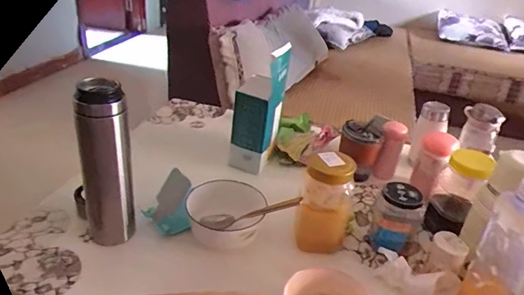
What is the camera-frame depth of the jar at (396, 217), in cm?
67.1
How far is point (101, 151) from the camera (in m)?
0.579
